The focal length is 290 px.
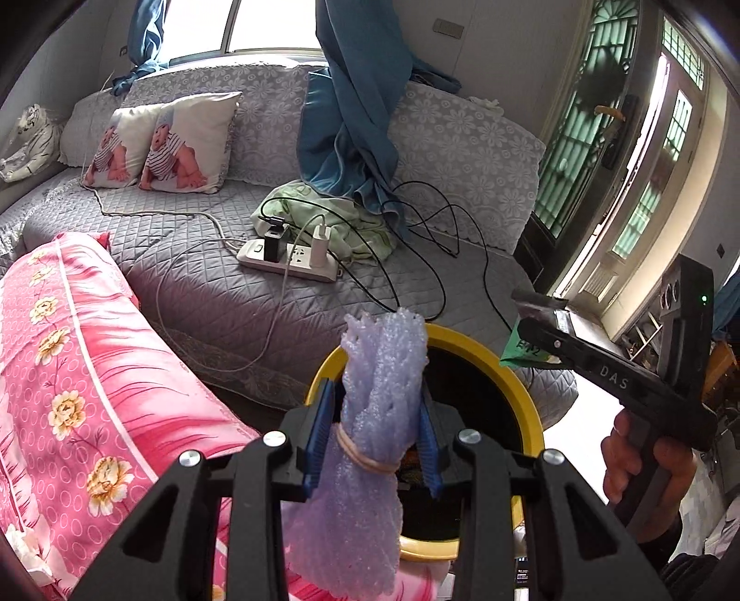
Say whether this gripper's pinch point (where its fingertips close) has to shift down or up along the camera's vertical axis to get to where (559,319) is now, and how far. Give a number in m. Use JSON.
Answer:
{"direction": "up", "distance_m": 0.031}

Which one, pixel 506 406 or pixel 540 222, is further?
pixel 540 222

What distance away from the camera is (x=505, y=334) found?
552 millimetres

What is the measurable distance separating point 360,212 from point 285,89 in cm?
62.6

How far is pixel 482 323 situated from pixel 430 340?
0.259 m

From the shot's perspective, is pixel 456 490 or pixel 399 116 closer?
pixel 456 490

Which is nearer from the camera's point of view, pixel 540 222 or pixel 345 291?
pixel 345 291

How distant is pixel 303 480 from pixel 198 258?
565 millimetres

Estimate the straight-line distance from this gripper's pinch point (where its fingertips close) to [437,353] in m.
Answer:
0.247

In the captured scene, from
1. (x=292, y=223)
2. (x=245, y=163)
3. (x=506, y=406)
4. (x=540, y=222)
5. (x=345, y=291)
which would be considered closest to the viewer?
(x=506, y=406)

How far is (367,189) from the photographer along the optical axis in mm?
680

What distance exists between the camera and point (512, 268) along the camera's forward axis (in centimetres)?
82.4

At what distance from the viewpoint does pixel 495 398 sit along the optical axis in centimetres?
33.9

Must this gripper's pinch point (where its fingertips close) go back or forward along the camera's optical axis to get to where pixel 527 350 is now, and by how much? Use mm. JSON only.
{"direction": "forward", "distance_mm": 70}

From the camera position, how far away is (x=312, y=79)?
657 millimetres

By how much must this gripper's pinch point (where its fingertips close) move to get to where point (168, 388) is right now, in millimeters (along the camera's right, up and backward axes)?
(-191, -35, -82)

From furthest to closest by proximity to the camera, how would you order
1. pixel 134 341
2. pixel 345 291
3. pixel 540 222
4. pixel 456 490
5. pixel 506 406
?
pixel 540 222, pixel 345 291, pixel 506 406, pixel 134 341, pixel 456 490

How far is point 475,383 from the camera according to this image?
0.357 m

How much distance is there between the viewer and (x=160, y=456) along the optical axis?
5.68 inches

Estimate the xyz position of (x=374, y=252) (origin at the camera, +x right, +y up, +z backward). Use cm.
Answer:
(1.0, 13.4, -60.6)

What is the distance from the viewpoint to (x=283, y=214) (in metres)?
0.578

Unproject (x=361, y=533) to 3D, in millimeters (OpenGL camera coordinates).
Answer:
(-3, -79, -81)

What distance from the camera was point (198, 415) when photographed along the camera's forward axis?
0.214 metres

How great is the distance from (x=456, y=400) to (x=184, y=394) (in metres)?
0.338

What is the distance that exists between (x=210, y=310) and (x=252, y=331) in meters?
0.092

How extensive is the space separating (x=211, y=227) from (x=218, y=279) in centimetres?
22.2

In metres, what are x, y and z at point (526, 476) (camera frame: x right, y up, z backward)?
(0.044, -0.046, -0.062)
